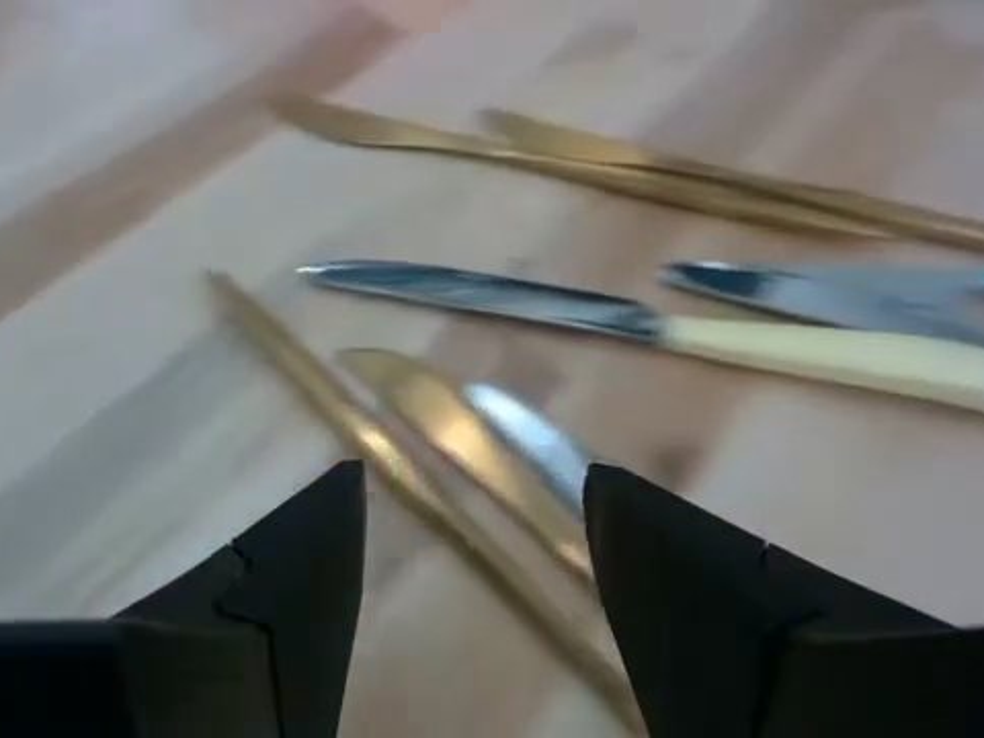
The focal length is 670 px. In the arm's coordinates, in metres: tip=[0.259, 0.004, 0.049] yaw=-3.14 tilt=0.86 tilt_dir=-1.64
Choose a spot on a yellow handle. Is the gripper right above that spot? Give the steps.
Yellow handle: pixel (948, 372)
Where the gripper would land: (436, 572)
Offset right in the picture ≈ 0.144 m
Offset up in the picture ≈ 0.055 m
Picture right, in the arm's axes = (cos(yaw), sin(yaw)) = (cos(-3.14), sin(-3.14)) = (-1.000, -0.002)
Picture up, in the arm's axes = (-sin(yaw), cos(yaw)) = (0.002, -1.000)
Move = offset right · picture right + offset up · picture up = 0.144 · (-1.000, -0.002) + 0.055 · (0.002, -1.000) = (-0.144, -0.055) m
Goal = tip + move = (0.259, 0.004) + (-0.144, -0.055) = (0.115, -0.051) m
Distance to move = √((-0.144)² + (-0.055)²) = 0.154 m
Lined up (within 0.02 m)? 0.154 ≥ 0.02, so no
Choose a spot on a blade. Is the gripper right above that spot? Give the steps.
Blade: pixel (433, 285)
Where the gripper would land: (436, 572)
Offset right in the picture ≈ 0.000 m
Offset up in the picture ≈ 0.084 m
Picture right, in the arm's axes = (cos(yaw), sin(yaw)) = (cos(-3.14), sin(-3.14)) = (-1.000, -0.002)
Picture up, in the arm's axes = (-sin(yaw), cos(yaw)) = (0.002, -1.000)
Move = offset right · picture right + offset up · picture up = 0.000 · (-1.000, -0.002) + 0.084 · (0.002, -1.000) = (0.000, -0.084) m
Goal = tip + move = (0.259, 0.004) + (0.000, -0.084) = (0.259, -0.080) m
Distance to move = √(0.000² + (-0.084)²) = 0.084 m
Lined up (within 0.02 m)? 0.084 ≥ 0.02, so no
